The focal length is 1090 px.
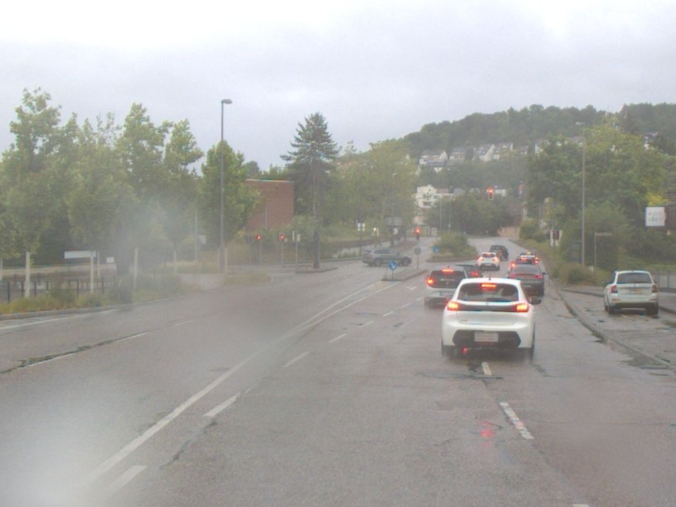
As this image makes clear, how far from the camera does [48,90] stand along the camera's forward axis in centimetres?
3440

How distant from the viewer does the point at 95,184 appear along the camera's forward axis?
39.5m

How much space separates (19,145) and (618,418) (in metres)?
26.4

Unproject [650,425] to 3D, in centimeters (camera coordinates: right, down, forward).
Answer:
(331, 174, 1141)

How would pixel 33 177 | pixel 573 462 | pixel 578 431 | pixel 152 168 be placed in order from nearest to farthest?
1. pixel 573 462
2. pixel 578 431
3. pixel 33 177
4. pixel 152 168

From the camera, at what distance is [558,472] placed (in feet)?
27.7

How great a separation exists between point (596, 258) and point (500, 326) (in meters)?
56.1

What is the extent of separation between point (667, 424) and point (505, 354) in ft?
28.8

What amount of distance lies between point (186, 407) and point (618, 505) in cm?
598

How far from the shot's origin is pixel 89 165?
128 ft

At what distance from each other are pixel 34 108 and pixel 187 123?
15983 mm

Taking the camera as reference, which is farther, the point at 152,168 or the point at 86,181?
the point at 152,168

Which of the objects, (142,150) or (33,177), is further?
(142,150)

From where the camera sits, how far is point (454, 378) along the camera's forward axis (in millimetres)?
15843

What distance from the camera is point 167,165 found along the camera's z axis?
1760 inches

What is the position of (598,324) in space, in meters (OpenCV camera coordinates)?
(7.37, 1.91, 30.55)

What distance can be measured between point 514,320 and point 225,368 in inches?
216

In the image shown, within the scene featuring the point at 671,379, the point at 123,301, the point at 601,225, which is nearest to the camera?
the point at 671,379

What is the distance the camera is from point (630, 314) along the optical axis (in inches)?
1394

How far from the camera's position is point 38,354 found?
1950cm

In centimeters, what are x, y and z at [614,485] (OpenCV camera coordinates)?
(207, 166, 808)

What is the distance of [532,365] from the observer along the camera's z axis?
712 inches

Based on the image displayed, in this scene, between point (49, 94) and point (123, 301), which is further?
point (123, 301)
